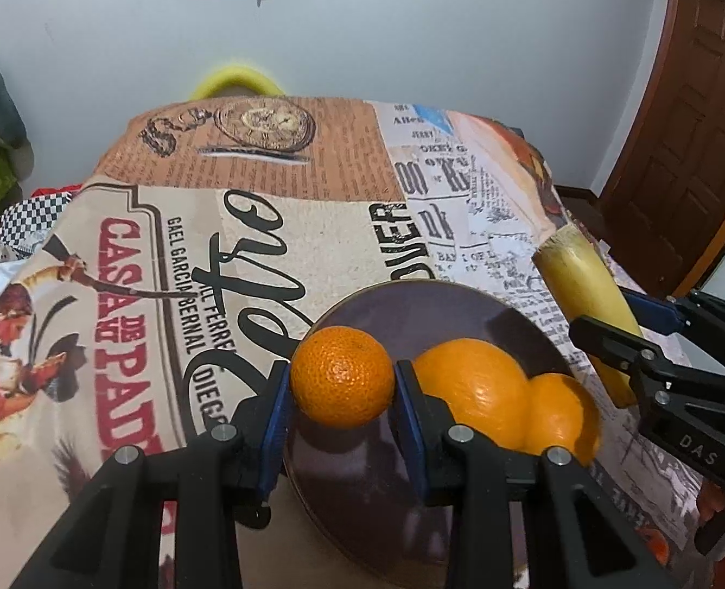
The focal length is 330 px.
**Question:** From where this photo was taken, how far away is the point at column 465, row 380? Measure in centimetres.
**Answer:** I'd estimate 12.6cm.

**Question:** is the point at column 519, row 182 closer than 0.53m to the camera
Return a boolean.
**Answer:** True

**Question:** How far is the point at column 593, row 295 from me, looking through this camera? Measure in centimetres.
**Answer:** It's roughly 14.1cm from the lens.

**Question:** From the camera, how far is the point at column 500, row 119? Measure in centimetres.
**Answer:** Somewhere near 125.9cm.

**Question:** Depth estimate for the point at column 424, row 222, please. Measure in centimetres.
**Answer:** I'd estimate 31.4cm.

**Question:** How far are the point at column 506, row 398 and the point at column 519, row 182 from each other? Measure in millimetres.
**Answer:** Around 324mm.

